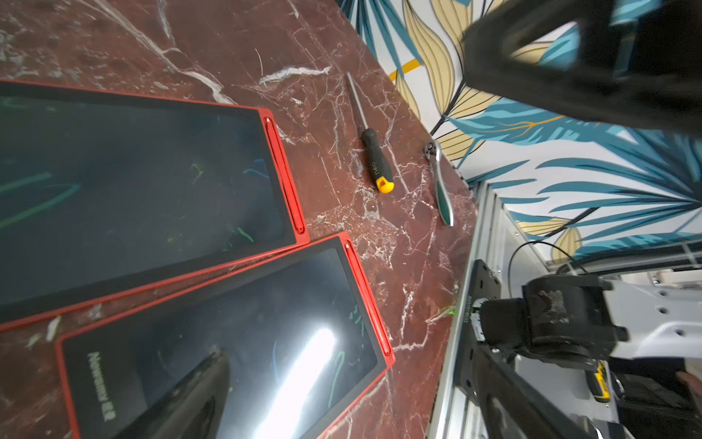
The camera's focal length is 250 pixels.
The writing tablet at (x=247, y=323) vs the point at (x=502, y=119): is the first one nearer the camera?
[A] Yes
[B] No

A

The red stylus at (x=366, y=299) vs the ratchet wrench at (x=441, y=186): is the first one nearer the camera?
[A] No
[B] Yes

B

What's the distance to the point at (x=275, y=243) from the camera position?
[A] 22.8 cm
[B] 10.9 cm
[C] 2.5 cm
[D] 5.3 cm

A

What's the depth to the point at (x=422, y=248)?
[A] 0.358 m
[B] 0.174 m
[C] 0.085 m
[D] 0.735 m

A

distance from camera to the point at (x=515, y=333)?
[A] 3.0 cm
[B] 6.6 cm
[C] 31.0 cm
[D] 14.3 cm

C

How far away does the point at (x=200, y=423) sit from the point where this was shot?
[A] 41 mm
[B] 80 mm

B

